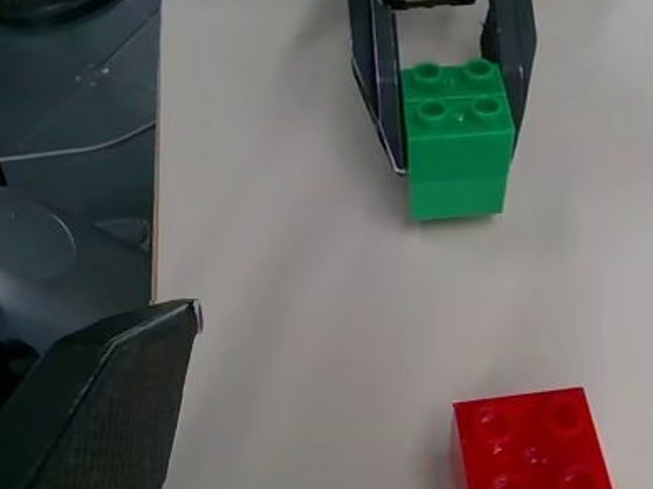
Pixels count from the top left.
Along the viewing direction, how far away is the red cube at (x=531, y=474)? Use cm. Roughly is fine. Digits only.

14

how far is the red cube at (x=531, y=474) from the green cube at (x=456, y=141) in real life
Use cm. Roughly is fine. Digits only.

9

Would the green cube at (x=456, y=141) go between two walls 1.8 centimetres apart?

no

Before I go further, how long is the green cube at (x=456, y=141)? Use cm. Roughly is fine. Digits only.

5

From where this photo was taken, how far away is the green cube at (x=456, y=141)? Use cm. Roughly is fine. Digits only.

18

